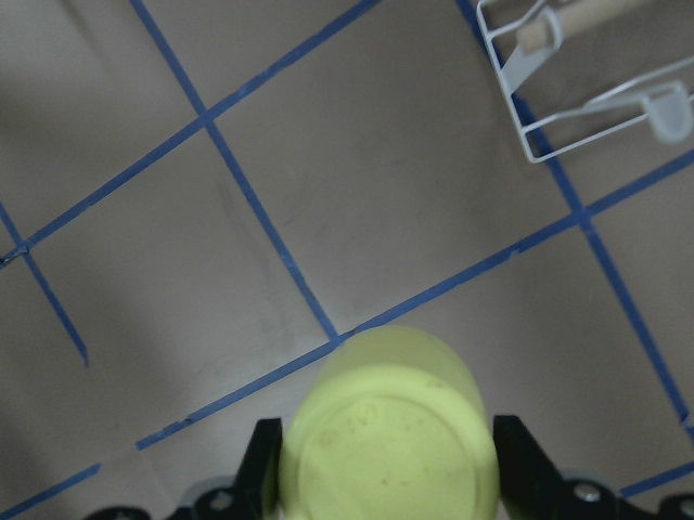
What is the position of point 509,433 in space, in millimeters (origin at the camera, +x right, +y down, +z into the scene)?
(44, 48, 139)

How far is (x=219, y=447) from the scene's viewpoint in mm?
515

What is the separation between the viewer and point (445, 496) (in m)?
0.127

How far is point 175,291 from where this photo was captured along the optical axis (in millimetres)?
495

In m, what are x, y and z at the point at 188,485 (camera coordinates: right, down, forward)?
(-0.169, 0.238, 0.530)

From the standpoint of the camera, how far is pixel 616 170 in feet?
1.328

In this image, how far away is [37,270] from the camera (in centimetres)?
51.9

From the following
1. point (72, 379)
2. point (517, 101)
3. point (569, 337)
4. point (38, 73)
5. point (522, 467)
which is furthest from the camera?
point (72, 379)

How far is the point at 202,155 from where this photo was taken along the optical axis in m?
0.466

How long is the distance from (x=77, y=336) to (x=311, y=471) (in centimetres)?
47.8

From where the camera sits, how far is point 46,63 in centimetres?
47.8

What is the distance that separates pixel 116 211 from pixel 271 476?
42.6 cm

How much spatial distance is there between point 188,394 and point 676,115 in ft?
1.534

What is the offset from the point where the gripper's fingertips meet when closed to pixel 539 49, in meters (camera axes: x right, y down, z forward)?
(0.080, -0.160, 0.084)

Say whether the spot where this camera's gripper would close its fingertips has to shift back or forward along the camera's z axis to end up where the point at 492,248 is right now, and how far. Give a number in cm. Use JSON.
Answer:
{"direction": "forward", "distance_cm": 27.3}

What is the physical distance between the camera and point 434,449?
0.129m

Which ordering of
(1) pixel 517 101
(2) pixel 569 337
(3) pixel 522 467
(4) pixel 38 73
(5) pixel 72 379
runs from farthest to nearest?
1. (5) pixel 72 379
2. (4) pixel 38 73
3. (2) pixel 569 337
4. (1) pixel 517 101
5. (3) pixel 522 467

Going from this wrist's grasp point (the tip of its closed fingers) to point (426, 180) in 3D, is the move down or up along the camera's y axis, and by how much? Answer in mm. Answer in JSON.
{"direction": "up", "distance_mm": 126}

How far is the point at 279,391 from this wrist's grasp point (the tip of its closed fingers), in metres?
0.349

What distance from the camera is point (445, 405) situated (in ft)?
0.425

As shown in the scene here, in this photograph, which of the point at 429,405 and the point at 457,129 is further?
the point at 457,129

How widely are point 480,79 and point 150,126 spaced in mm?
300

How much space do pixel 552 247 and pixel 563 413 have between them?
0.490 feet

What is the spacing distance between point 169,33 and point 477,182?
0.998 feet

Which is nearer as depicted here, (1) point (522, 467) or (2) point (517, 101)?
(1) point (522, 467)

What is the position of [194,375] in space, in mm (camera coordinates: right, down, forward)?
(-155, 116, 507)

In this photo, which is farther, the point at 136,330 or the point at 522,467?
the point at 136,330
